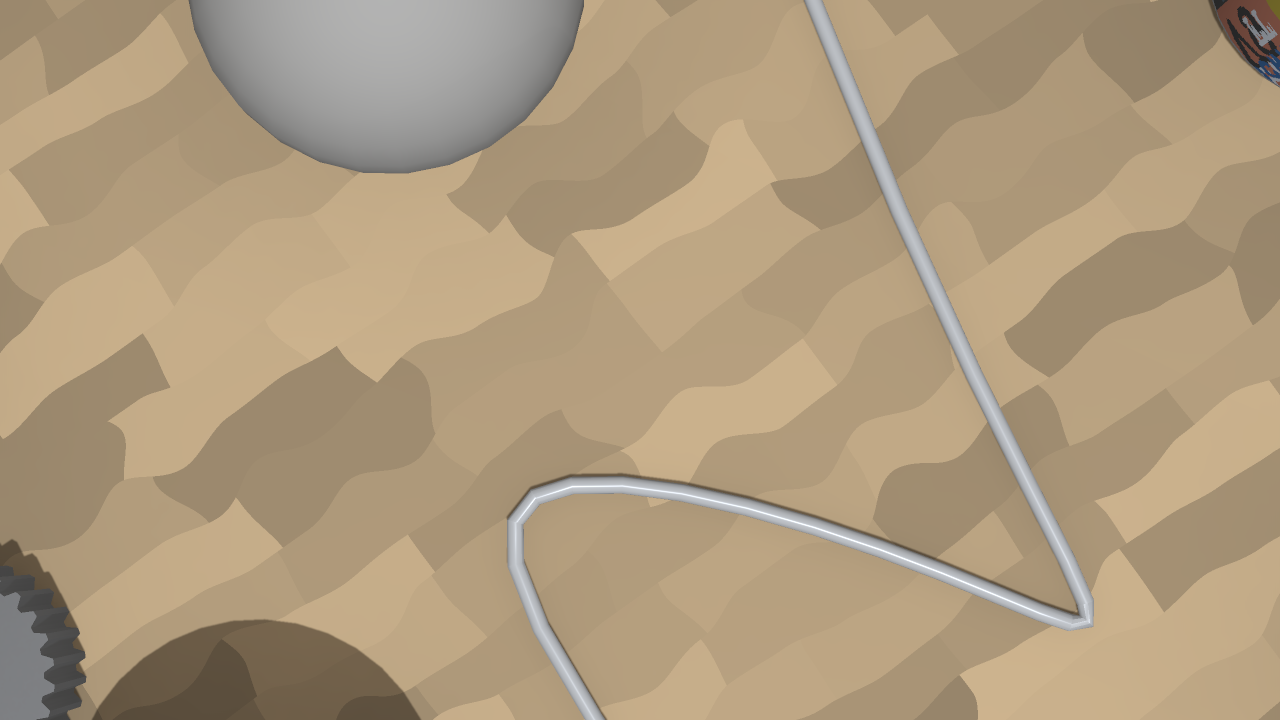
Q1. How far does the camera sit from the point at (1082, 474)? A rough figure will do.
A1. 41 centimetres.

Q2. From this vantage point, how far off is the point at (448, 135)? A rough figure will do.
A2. 37 centimetres.

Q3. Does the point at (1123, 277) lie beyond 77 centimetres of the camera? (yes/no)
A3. No.

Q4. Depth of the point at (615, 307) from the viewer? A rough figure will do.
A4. 41 centimetres.

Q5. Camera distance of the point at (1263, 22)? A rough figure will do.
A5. 39 centimetres.

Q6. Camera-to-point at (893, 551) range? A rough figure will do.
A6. 41 centimetres.

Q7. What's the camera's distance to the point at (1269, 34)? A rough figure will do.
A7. 39 centimetres.

